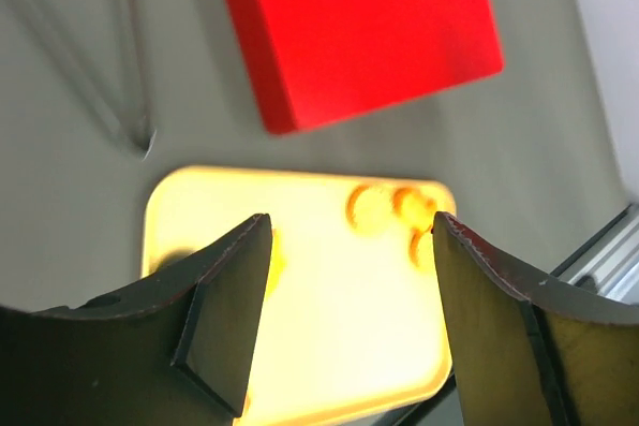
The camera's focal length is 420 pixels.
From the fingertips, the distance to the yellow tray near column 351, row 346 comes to 12 in.
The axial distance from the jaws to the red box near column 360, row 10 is 9 in.
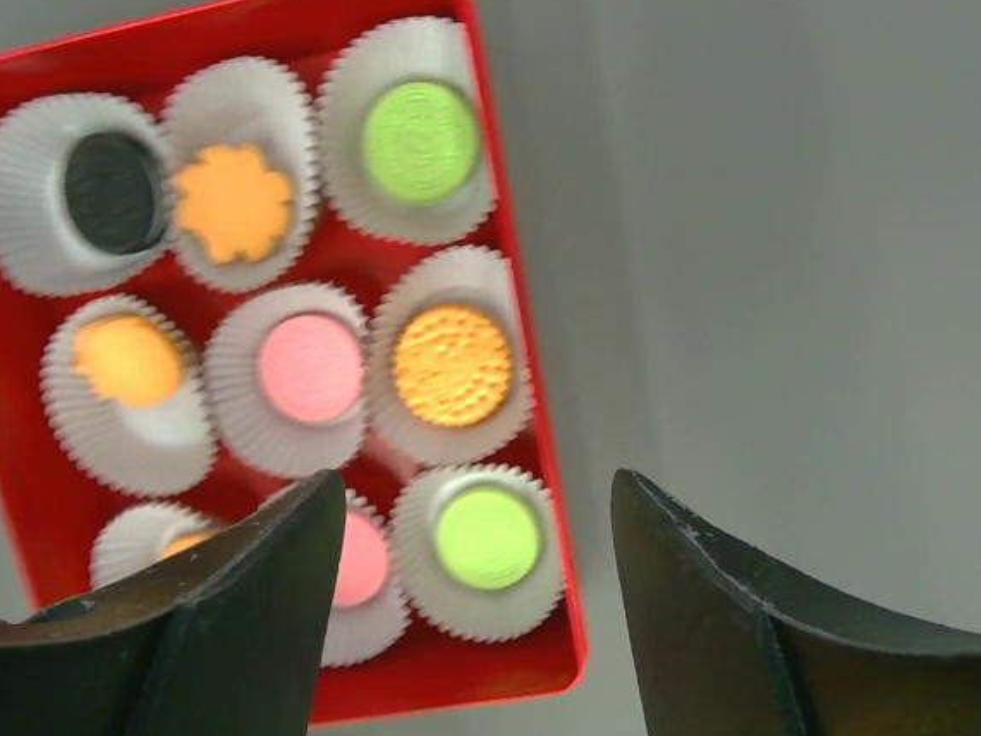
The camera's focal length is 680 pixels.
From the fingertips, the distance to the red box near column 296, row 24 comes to 7 in.
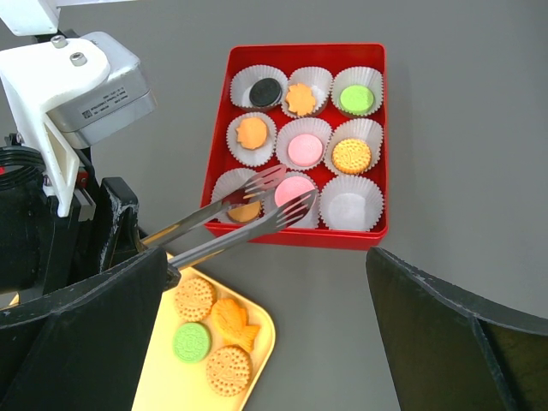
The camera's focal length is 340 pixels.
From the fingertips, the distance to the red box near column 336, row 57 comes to 15 in.
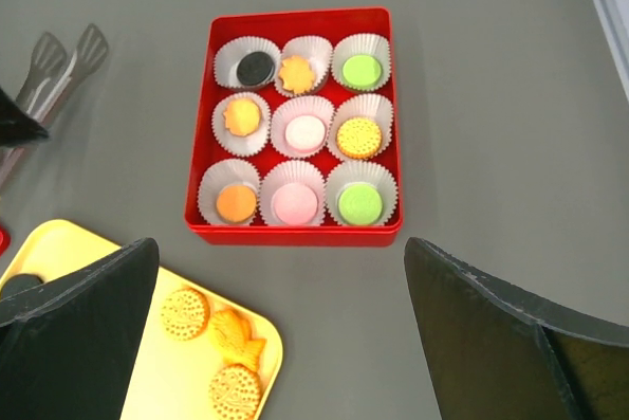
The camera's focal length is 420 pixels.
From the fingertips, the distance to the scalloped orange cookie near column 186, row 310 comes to 11 in.
